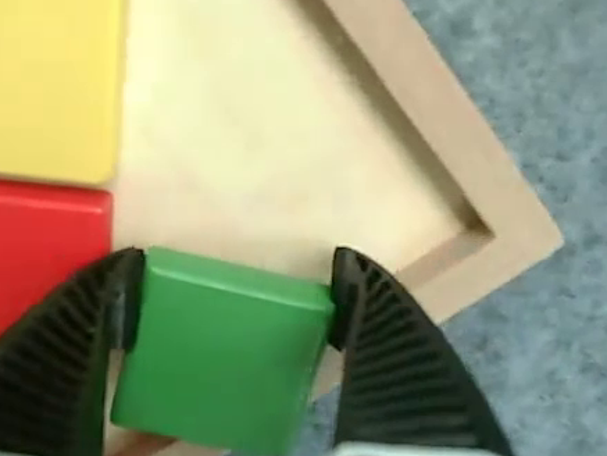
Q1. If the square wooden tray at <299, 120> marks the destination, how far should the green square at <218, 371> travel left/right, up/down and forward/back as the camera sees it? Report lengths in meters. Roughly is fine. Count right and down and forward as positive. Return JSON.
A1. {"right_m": 0.01, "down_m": -0.04, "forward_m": 0.01}

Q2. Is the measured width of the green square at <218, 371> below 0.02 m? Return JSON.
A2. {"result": false}

